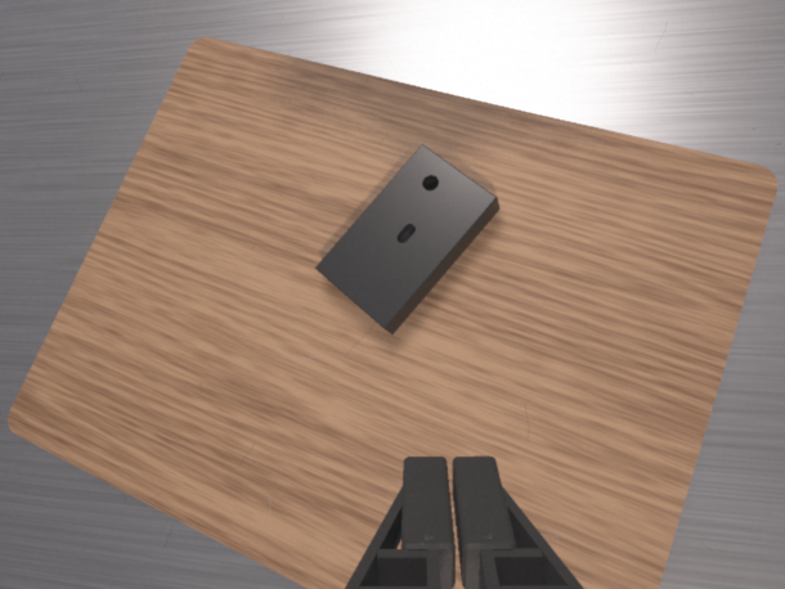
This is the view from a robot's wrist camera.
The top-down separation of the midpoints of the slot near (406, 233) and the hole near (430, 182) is 0.023 meters.
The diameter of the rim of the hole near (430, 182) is 0.007 meters.
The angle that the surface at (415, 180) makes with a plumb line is 89°.
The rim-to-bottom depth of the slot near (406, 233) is 0.004 meters.
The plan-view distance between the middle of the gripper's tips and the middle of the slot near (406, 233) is 0.092 meters.
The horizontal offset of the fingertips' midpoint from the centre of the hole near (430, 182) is 0.108 meters.
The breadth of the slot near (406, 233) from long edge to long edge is 0.005 meters.
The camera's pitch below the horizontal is 70°.
